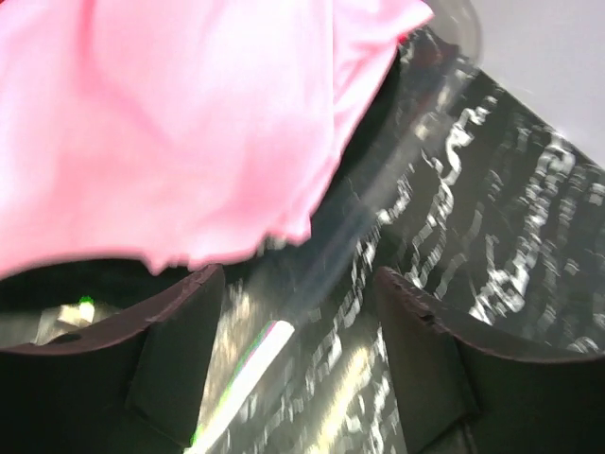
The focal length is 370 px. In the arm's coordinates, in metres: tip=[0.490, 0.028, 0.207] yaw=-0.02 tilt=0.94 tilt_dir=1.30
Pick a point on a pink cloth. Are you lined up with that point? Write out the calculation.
Pink cloth: pixel (175, 131)
Spot straight below the gripper: (231, 257)
Gap right in the image ≈ -0.049 m
Gap up in the image ≈ 0.078 m
Image right, in the arm's axes = (cos(yaw), sin(yaw)) = (cos(-0.02), sin(-0.02)) = (1.000, -0.020)
Image up, in the arm's axes = (-sin(yaw), cos(yaw)) = (0.020, 1.000)
Move = gap right × image right + gap up × image up = -0.049 × (1.000, -0.020) + 0.078 × (0.020, 1.000) = (-0.047, 0.079) m
Goal = tip + move = (0.490, 0.028) + (-0.047, 0.079) = (0.443, 0.107) m
Length of the move = √((-0.047)² + 0.079²) = 0.092 m
Lined up (within 0.02 m)? 0.092 ≥ 0.02, so no
